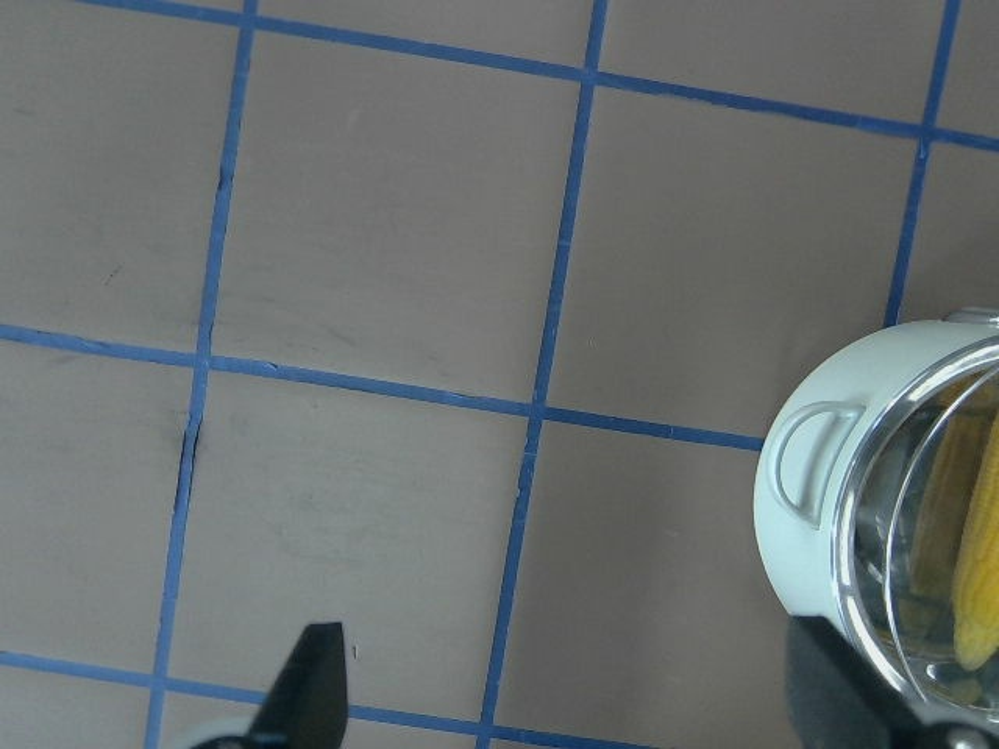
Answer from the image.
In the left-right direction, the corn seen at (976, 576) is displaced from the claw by 0.278 meters to the right.
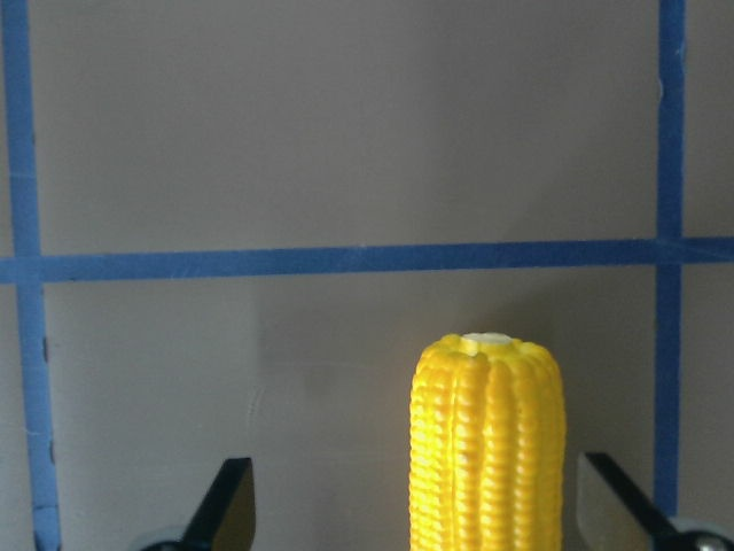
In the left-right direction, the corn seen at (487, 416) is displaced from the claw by 0.024 meters to the right.
